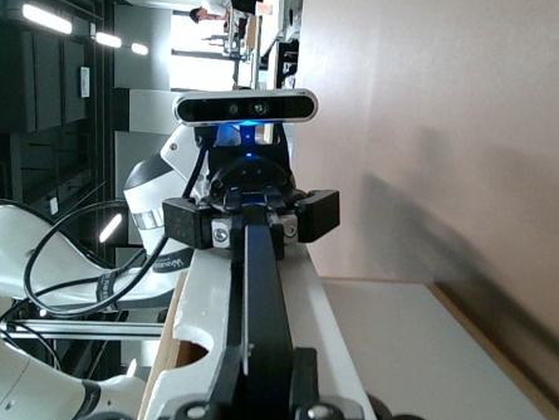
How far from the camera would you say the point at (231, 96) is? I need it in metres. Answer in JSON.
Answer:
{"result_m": 0.345}
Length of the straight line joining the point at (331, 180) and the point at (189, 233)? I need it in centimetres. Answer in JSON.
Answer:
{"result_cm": 56.4}
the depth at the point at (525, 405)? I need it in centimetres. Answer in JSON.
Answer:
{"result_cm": 23.6}
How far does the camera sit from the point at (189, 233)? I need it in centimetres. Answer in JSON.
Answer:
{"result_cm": 30.3}
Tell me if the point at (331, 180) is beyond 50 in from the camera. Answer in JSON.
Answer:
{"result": false}
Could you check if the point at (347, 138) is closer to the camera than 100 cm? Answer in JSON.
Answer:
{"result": true}
